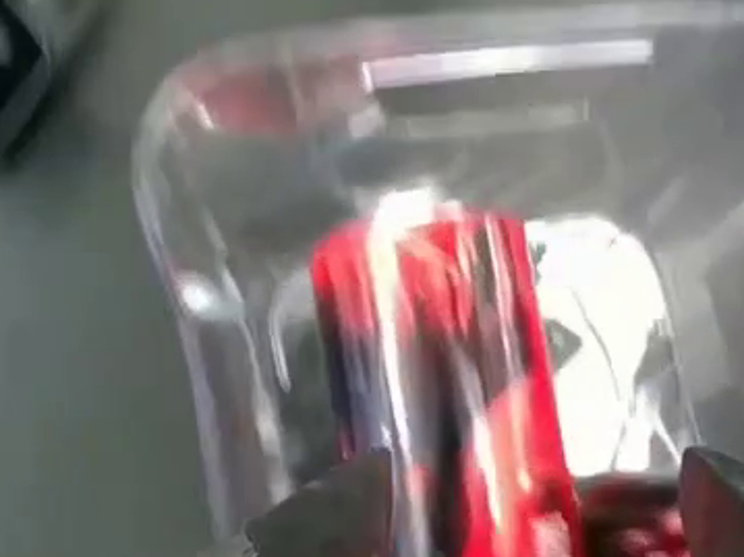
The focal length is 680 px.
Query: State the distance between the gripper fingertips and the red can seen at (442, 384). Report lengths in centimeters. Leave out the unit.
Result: 7
